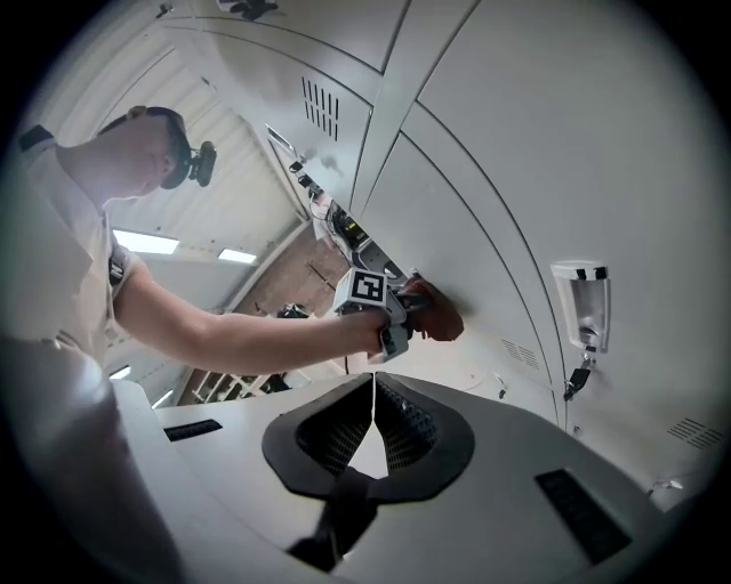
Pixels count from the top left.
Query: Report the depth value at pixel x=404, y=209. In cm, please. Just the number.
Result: 19
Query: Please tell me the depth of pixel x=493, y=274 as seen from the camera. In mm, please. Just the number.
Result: 155
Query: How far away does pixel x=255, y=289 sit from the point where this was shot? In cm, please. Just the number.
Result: 444
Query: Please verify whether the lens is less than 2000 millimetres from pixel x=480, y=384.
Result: yes
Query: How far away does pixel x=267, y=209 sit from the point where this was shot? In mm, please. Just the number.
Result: 3103
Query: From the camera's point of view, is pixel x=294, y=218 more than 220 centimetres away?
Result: yes
